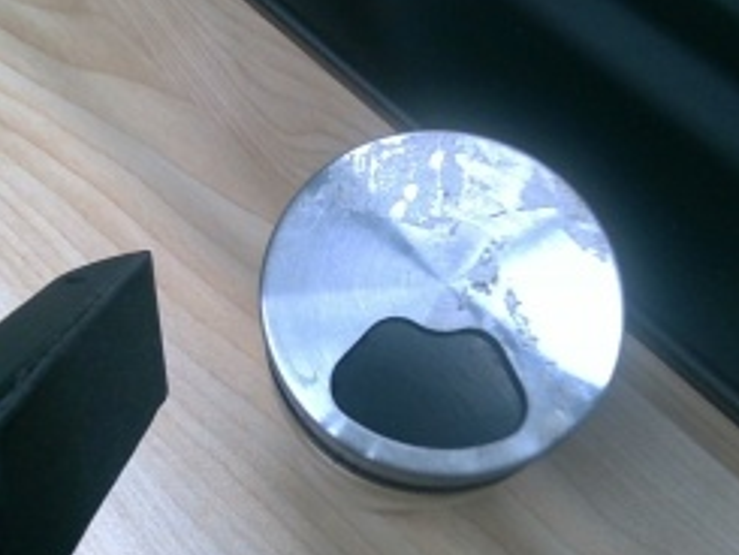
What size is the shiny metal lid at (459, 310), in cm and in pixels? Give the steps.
Real span ≈ 6.3 cm
Endpoints: (263, 310), (622, 310)
Span in the image = 622 - 263 = 359 px
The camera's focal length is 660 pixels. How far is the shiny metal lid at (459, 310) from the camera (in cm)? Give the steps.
Depth = focal length * real span / span in the image = 660 * 6.3 / 359 = 11.6 cm
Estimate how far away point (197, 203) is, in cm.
23.6
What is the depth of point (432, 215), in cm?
12.1
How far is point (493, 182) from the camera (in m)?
0.12
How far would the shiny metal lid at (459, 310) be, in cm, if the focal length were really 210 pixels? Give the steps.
Depth = focal length * real span / span in the image = 210 * 6.3 / 359 = 3.7 cm
